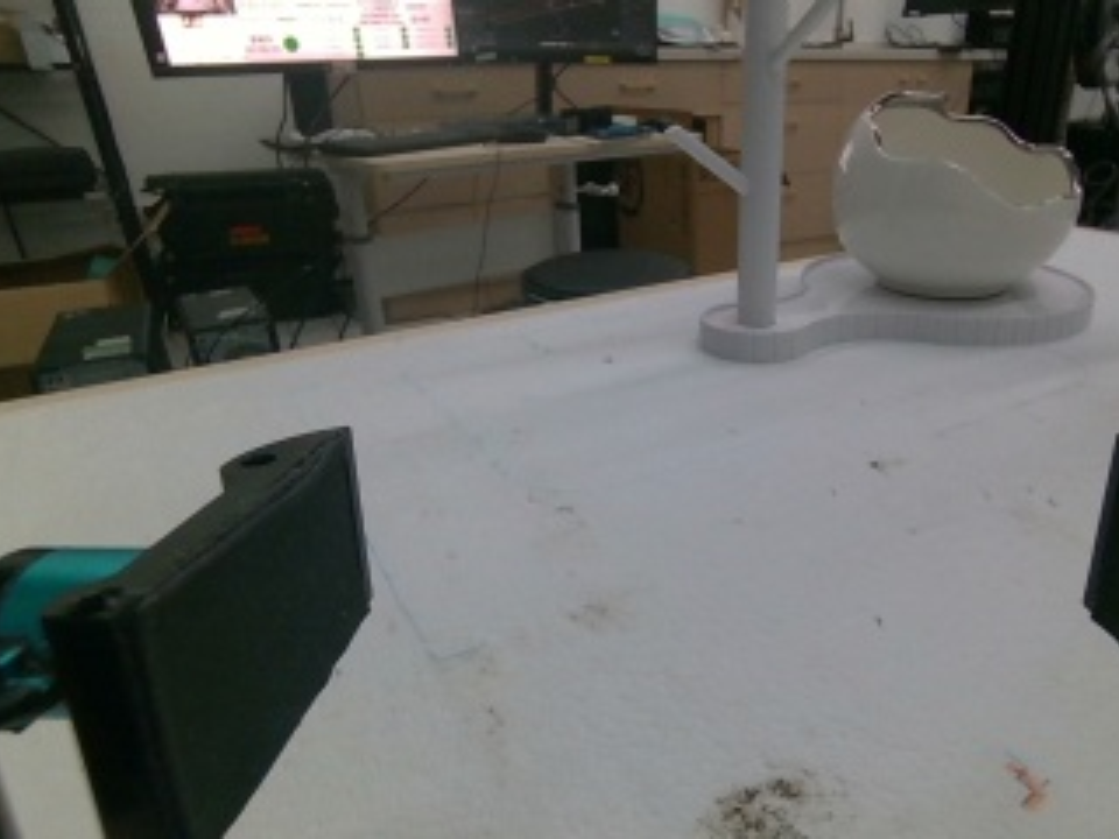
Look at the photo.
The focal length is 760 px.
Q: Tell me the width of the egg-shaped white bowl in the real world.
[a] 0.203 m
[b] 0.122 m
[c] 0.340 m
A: [b]
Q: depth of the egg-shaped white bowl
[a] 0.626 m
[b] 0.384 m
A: [b]
